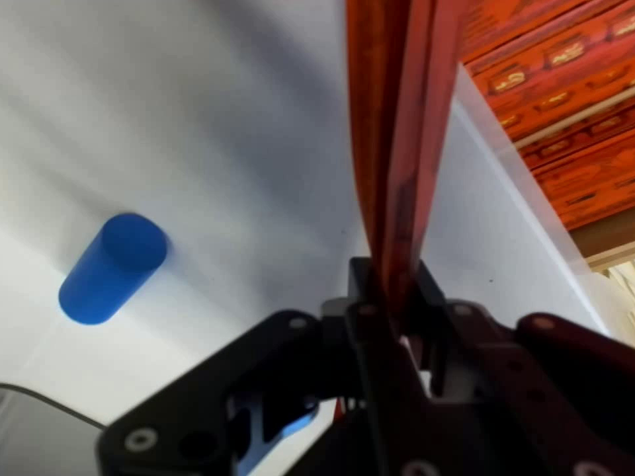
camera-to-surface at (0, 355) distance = 33.6 cm
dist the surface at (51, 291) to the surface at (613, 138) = 32.5 cm
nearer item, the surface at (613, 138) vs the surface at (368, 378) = The surface at (368, 378)
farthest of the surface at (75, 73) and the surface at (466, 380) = The surface at (75, 73)
